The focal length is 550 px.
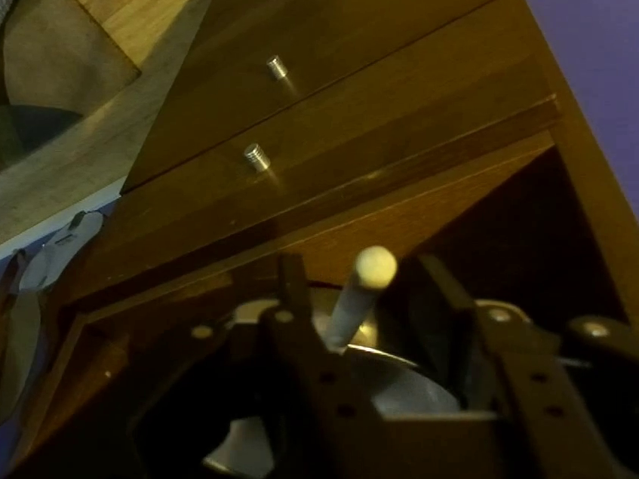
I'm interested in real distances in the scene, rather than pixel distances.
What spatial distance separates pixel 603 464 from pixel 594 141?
216mm

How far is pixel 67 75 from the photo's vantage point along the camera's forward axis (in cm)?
146.2

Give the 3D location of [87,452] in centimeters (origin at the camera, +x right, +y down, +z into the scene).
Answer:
(-3.6, 3.3, 8.3)

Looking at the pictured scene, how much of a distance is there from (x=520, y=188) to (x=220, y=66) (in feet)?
1.319

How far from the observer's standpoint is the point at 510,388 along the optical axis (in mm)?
98

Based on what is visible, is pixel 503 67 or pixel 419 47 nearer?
pixel 503 67

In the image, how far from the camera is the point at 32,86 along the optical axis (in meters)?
1.476

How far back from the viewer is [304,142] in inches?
14.88

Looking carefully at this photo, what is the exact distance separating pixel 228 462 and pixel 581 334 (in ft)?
1.003

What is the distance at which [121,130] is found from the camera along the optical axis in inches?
62.63

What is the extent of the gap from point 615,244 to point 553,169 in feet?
0.234

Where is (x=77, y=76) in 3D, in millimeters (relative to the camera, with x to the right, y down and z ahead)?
(-670, -452, 1464)

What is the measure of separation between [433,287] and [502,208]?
0.165 metres

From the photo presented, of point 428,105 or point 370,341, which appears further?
point 428,105

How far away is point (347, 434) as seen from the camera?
8.3 centimetres

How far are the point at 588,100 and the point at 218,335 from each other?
0.856 meters

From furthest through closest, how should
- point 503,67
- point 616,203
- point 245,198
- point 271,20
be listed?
point 271,20 > point 245,198 > point 503,67 > point 616,203

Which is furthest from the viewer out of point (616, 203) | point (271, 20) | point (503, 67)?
point (271, 20)

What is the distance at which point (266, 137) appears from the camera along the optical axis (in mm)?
415

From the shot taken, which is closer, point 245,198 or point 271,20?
point 245,198

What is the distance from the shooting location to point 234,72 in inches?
22.00

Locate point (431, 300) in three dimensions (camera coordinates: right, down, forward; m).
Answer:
(0.031, 0.017, 0.159)

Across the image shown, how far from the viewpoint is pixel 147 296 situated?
38.1 cm
